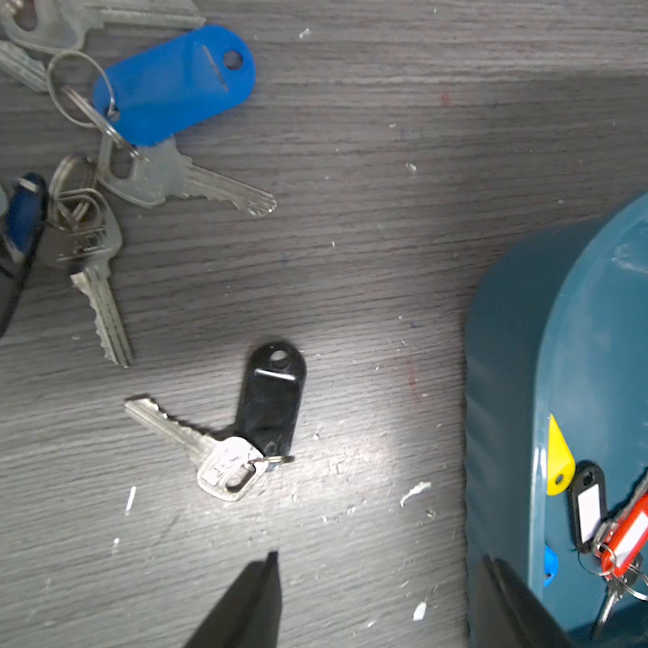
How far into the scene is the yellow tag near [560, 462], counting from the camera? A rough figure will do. Somewhere near 0.20 meters.
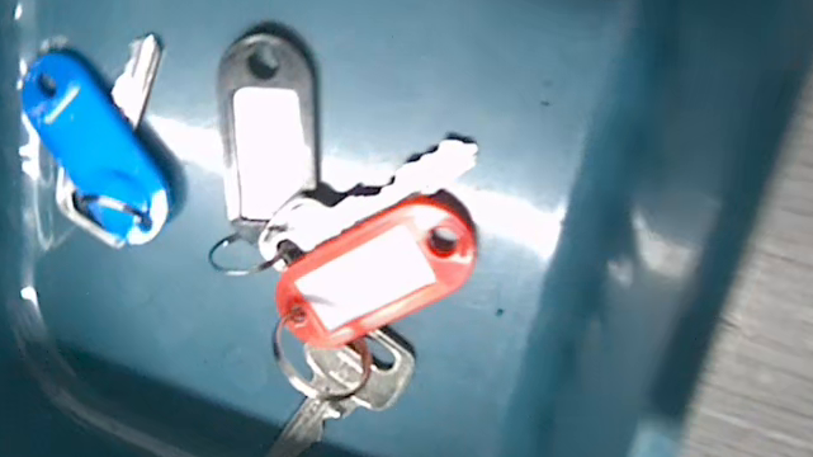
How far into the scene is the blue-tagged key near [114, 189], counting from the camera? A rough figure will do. Somewhere near 0.20 meters.
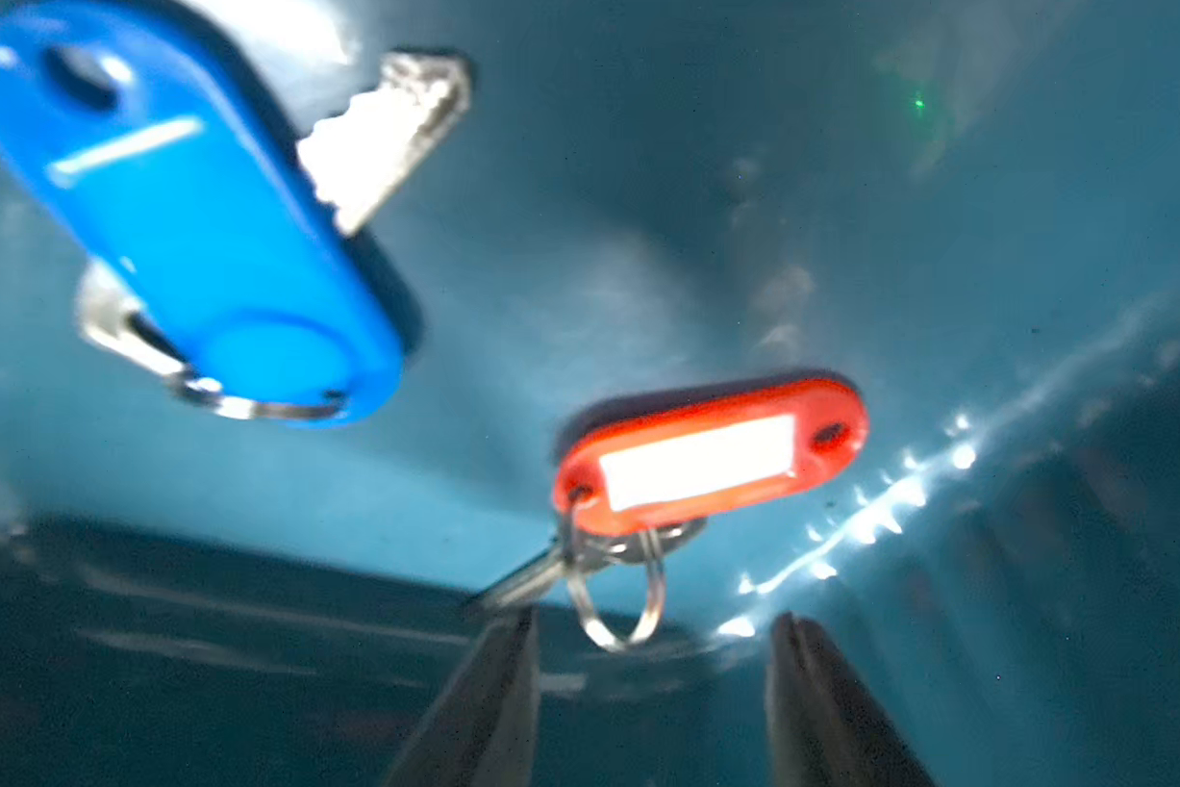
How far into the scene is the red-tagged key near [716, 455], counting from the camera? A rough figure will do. Somewhere near 0.10 meters.
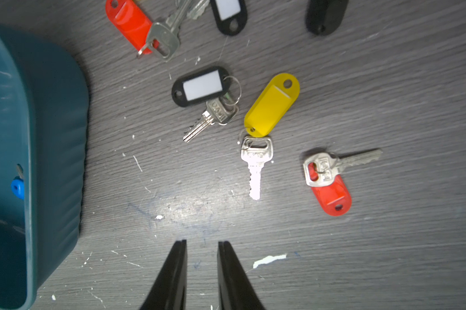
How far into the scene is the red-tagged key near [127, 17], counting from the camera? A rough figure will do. Somewhere near 0.15 meters.
